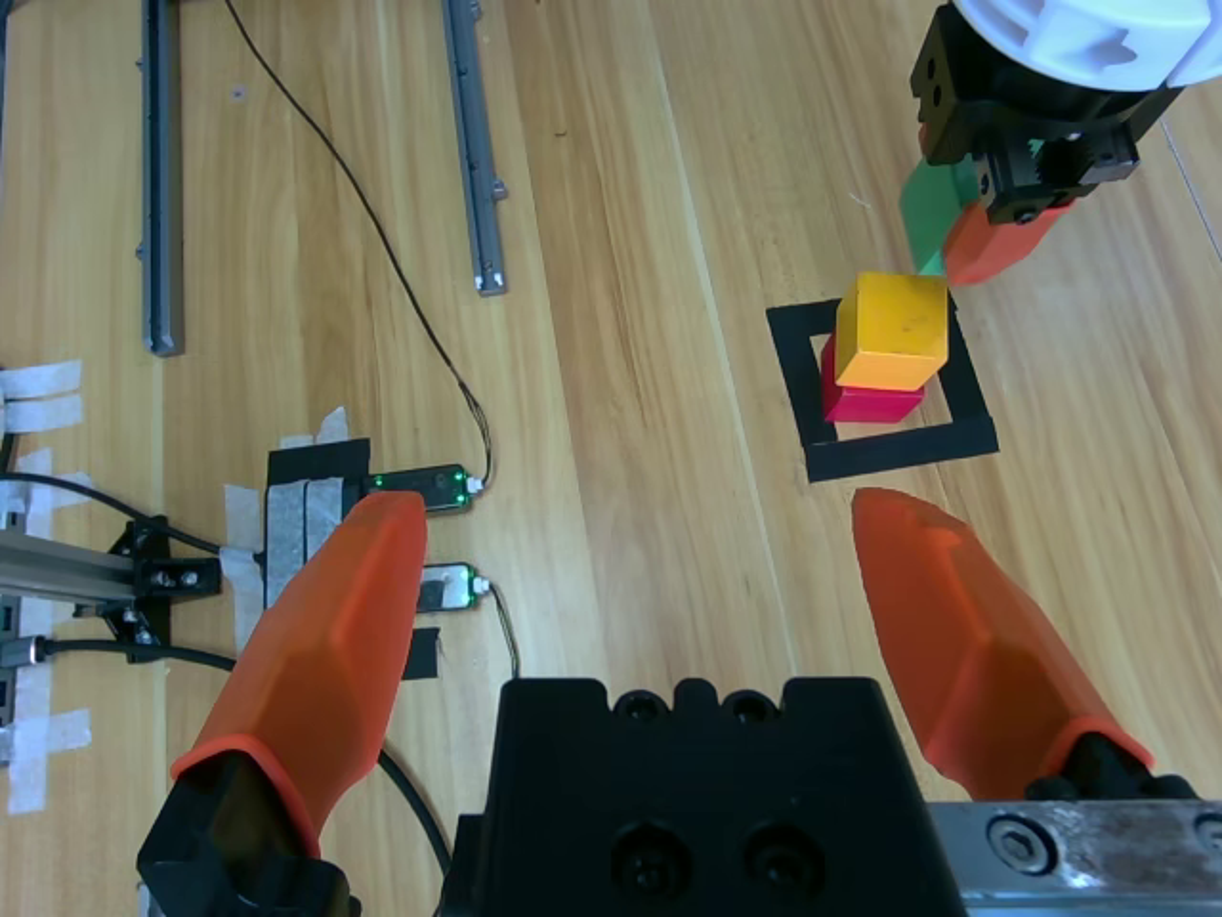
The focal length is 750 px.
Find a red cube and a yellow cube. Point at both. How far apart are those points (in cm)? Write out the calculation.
Red cube: at (846, 405), depth ≈ 37.8 cm
Yellow cube: at (892, 316), depth ≈ 32.9 cm
Difference in the image plane ≈ 3.5 cm
Depth difference = 37.8 - 32.9 = 4.9 cm
Straight-line distance = √(difference in the image plane² + depth difference²) = √(3.5² + 4.9²) = 6.0 cm
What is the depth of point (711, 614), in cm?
37.6
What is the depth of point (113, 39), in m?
0.486
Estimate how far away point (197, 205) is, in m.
0.451
